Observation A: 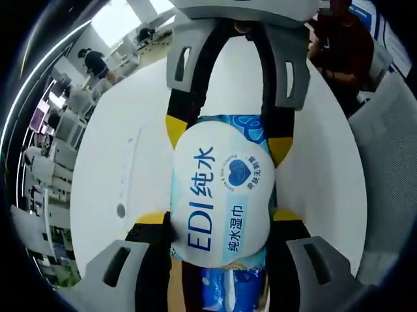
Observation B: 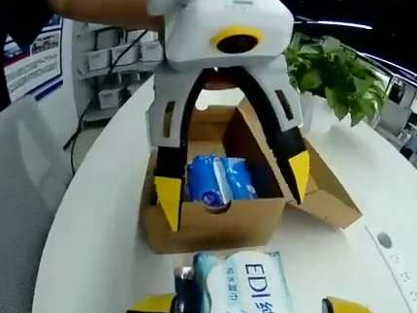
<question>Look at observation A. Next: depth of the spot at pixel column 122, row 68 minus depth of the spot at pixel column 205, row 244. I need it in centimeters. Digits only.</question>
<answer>140.8</answer>
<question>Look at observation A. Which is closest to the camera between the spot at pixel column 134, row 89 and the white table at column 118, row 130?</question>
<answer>white table at column 118, row 130</answer>
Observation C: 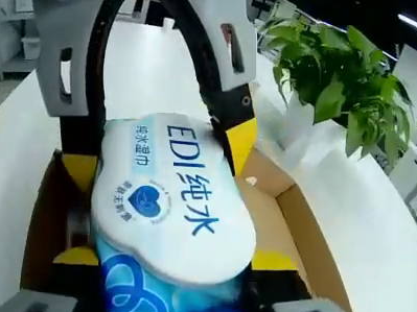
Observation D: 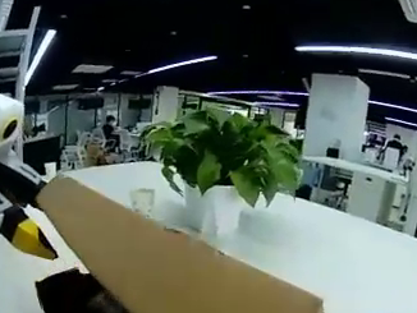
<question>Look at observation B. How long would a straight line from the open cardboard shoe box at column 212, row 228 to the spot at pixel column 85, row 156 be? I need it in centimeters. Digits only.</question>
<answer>37.0</answer>
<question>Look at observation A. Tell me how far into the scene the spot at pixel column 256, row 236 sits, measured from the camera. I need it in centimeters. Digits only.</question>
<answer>7.3</answer>
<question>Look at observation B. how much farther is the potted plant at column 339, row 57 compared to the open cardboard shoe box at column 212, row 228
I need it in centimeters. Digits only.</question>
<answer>23.6</answer>
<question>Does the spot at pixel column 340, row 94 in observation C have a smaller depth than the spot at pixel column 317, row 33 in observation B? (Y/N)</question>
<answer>Y.</answer>
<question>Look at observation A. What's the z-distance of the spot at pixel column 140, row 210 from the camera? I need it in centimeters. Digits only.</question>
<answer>26.8</answer>
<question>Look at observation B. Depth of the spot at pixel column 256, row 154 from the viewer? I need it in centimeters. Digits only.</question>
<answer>30.7</answer>
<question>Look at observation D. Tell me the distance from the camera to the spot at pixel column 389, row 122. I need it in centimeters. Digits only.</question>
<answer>548.4</answer>
